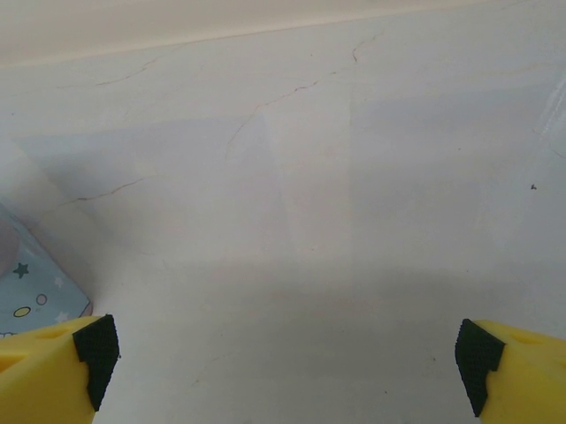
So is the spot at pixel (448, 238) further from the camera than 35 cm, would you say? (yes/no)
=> no
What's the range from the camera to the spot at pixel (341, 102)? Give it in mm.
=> 272 mm
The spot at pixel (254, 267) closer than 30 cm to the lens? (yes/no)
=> yes
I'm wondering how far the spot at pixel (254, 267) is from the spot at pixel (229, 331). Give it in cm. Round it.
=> 4 cm
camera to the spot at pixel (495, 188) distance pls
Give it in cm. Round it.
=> 20 cm
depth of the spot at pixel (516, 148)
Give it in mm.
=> 214 mm
